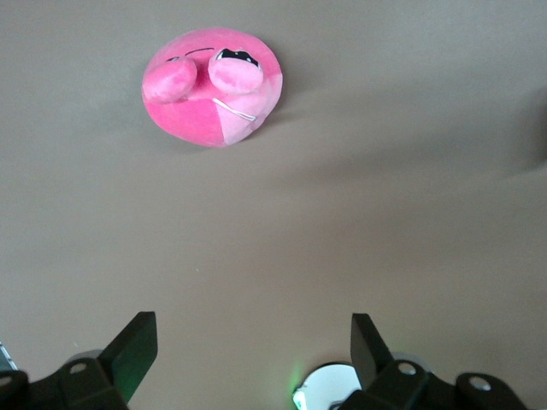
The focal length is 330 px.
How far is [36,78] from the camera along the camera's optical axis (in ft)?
1.687

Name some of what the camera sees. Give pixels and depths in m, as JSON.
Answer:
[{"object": "pink toy", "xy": [209, 90], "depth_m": 0.354}]

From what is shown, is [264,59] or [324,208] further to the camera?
[324,208]

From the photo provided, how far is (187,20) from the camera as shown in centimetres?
49.1

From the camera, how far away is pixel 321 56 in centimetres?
50.7

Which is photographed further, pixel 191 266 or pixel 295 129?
pixel 191 266

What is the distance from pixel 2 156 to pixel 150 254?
0.292 metres

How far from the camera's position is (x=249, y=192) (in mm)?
572

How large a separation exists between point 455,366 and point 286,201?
506mm

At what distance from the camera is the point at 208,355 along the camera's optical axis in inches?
26.70

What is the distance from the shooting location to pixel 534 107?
530mm

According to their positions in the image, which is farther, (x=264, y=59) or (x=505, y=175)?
(x=505, y=175)

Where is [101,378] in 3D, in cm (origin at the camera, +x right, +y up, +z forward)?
(-5.3, -5.2, 9.9)

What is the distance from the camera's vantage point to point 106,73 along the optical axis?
0.512m

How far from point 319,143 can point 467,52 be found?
26.5 cm

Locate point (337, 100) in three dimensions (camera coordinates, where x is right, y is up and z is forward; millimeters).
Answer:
(97, 173, 526)

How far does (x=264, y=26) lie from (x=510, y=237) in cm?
56.3

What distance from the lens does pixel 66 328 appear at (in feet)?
2.158
